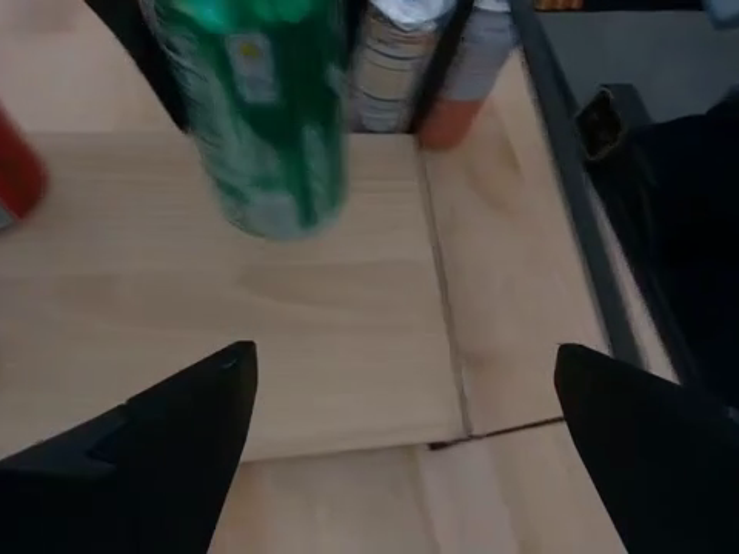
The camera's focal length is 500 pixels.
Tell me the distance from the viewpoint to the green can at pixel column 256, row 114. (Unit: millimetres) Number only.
187
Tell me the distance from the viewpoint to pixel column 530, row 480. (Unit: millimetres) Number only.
307
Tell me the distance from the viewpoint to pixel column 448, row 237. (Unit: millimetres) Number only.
364
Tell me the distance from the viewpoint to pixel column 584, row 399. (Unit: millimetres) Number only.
96
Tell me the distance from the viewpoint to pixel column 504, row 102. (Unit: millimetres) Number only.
423
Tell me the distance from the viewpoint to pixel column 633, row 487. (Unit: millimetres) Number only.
82
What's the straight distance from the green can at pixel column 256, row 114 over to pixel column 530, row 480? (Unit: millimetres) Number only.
264
